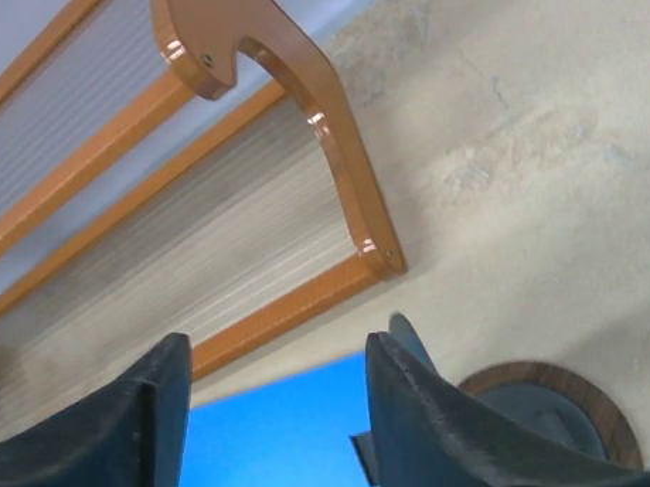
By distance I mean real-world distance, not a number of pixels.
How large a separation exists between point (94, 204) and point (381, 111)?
280mm

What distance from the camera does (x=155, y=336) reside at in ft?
1.47

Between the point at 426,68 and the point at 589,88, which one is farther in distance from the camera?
the point at 426,68

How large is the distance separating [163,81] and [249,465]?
0.21 metres

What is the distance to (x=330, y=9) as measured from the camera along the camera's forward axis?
470mm

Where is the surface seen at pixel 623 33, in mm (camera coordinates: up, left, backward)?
(107, -152, -331)

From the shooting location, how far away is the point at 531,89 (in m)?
0.35

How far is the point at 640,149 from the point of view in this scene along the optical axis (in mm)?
301

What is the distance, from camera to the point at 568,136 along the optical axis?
12.79 inches

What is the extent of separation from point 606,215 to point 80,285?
0.42 meters

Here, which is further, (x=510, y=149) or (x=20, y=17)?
(x=20, y=17)

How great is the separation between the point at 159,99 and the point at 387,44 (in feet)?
0.70

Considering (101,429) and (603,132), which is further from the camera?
(603,132)

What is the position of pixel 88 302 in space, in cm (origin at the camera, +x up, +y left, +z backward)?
(-5.0, 20.4, -51.4)

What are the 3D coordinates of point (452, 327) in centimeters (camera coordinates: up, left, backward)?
(-4.4, -6.5, -32.0)

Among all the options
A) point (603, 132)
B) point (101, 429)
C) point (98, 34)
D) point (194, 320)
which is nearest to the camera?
point (101, 429)

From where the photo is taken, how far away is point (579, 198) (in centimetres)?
30.8

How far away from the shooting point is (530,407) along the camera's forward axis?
272 mm

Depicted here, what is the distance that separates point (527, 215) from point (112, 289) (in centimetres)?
33.6

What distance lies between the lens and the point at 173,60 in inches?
9.66

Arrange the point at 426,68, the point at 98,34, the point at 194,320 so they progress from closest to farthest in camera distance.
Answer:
the point at 98,34 → the point at 426,68 → the point at 194,320

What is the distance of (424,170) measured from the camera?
1.210 ft

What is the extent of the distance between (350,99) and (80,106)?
0.18 meters
